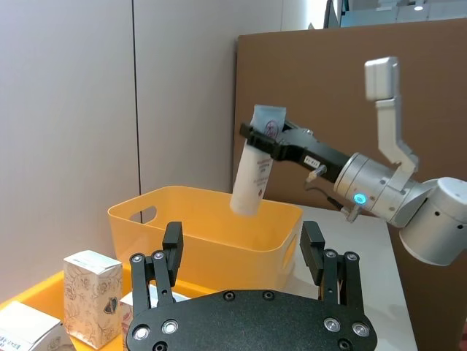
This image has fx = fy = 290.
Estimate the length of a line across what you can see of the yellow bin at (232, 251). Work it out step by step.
Physical size ≈ 29.7 cm
Opposite edges: (110, 222), (292, 254)
Size in the image = √((292 - 110)² + (254 - 222)²) = 185 px
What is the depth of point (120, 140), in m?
0.52
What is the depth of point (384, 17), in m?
3.70
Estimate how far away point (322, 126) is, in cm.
83.2
